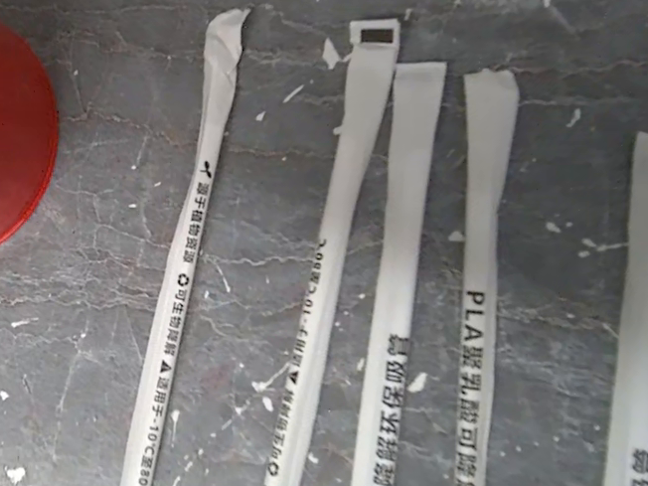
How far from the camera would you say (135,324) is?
233 mm

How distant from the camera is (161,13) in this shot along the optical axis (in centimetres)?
23.9

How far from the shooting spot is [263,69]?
239mm

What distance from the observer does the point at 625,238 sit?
23.9cm

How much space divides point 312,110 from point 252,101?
0.81 inches

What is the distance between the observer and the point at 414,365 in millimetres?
236

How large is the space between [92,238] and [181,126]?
1.97 inches

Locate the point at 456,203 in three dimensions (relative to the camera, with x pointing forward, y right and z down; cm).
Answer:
(23.8, 3.8, -1.2)

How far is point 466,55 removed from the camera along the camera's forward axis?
24.1cm

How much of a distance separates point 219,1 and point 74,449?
0.161m

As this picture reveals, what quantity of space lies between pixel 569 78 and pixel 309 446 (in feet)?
0.446

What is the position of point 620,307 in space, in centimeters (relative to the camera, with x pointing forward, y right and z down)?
(23.8, 8.2, 1.7)

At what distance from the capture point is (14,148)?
199mm

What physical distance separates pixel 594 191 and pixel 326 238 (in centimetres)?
8.0

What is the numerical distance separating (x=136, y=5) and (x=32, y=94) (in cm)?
5.3

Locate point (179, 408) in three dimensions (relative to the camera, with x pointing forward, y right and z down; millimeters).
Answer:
(233, -51, 55)

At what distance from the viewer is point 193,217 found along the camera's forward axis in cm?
23.0

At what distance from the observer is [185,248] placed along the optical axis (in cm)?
22.9
